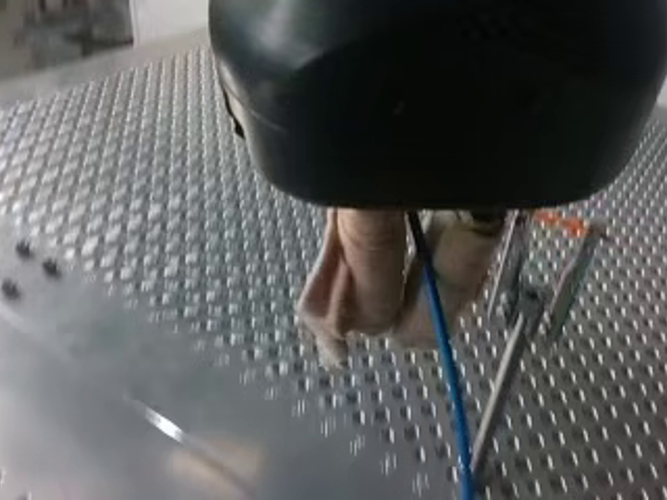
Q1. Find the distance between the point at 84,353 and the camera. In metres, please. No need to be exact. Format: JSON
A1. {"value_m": 0.39}

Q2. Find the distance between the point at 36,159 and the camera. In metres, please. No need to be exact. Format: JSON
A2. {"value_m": 0.56}

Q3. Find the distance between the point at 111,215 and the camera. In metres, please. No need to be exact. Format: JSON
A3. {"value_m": 0.50}

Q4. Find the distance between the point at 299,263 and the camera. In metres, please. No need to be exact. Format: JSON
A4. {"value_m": 0.47}

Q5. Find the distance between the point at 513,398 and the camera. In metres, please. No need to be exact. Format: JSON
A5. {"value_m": 0.38}

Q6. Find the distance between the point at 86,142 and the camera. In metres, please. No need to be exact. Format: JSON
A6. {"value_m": 0.59}

